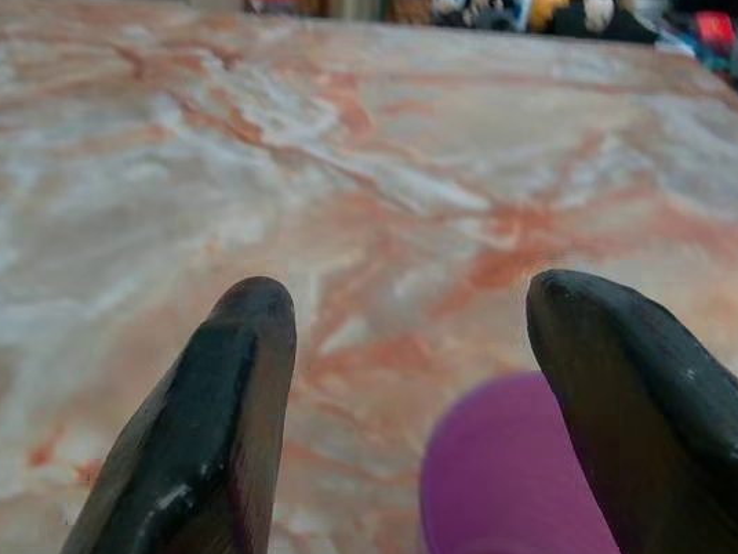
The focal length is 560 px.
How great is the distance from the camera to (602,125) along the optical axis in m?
0.444

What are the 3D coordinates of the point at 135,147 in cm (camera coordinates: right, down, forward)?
(-16.0, -8.9, 37.6)

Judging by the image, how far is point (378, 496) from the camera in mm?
195

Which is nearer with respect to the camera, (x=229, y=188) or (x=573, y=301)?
(x=573, y=301)

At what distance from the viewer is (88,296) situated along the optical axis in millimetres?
262

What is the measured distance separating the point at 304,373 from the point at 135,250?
0.124 m

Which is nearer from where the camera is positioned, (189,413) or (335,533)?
(189,413)

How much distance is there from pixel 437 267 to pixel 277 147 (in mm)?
161

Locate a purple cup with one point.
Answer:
[522,495]

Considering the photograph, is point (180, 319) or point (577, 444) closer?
point (577, 444)

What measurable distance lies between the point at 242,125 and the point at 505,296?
0.242 meters

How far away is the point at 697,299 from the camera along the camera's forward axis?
286 millimetres

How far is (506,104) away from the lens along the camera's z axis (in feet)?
1.530

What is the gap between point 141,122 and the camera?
15.95 inches

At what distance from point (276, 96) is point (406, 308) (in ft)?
0.869

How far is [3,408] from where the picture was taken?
21.3cm

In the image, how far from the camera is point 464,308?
0.270 meters

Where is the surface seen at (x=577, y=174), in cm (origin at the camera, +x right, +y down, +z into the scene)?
(14.1, -6.9, 37.8)
